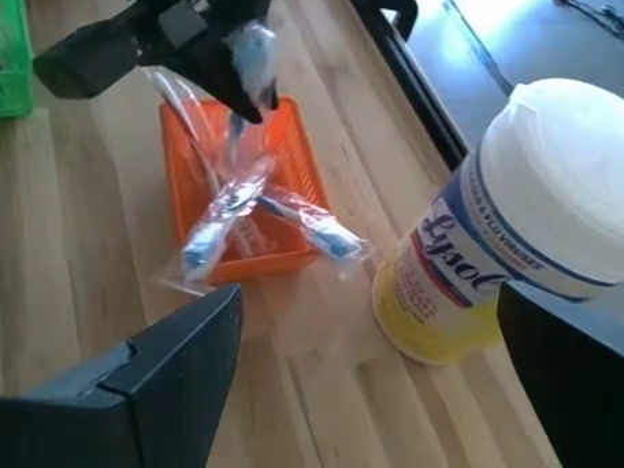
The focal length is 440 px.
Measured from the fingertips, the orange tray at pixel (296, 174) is 0.276 m away.
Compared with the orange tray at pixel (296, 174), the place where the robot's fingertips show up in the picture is lower.
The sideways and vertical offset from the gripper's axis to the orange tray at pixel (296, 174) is 0.046 m to the left and 0.040 m down.
